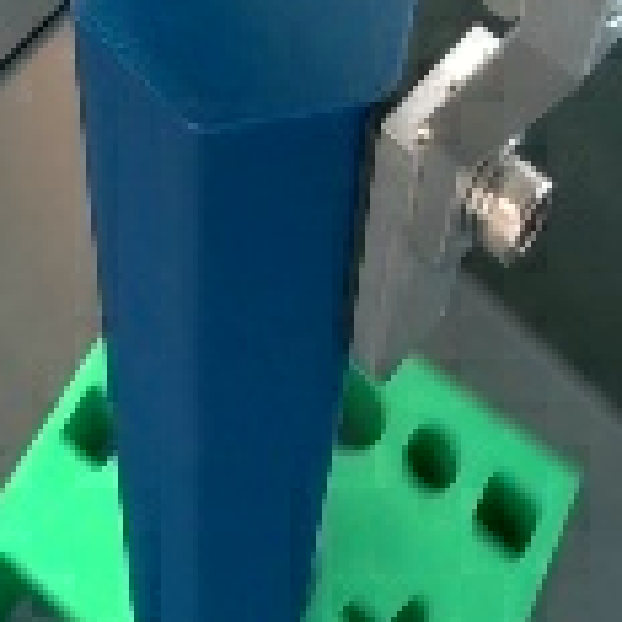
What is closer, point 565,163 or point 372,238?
point 372,238

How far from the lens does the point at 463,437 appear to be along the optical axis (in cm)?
41.5

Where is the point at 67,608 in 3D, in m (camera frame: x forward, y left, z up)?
(0.369, 0.111, -0.102)

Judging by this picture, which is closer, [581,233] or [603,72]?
[603,72]

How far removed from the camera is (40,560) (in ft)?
1.236

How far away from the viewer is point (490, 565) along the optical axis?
391mm

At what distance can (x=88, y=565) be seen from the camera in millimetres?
377

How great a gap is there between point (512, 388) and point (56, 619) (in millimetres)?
267

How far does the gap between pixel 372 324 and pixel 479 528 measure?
0.325m

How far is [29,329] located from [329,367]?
37.2 centimetres

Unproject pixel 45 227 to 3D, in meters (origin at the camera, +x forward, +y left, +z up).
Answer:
(0.508, 0.165, 0.039)

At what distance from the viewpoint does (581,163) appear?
0.440 metres

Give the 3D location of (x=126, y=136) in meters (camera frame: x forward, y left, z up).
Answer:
(0.120, 0.027, 0.019)

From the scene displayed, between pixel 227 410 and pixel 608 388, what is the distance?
1.246 ft

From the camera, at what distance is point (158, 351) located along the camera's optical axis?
0.469ft

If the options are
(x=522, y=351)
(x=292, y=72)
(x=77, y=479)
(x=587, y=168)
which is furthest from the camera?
(x=522, y=351)

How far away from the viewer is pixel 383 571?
38.6 centimetres

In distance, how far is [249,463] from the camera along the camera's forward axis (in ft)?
0.526

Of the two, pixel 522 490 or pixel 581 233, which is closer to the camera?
pixel 522 490

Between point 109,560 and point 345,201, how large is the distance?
29.2 centimetres

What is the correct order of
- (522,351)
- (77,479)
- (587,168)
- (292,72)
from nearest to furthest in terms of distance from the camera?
(292,72)
(77,479)
(587,168)
(522,351)

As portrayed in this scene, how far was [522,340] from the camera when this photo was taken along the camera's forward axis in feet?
1.632
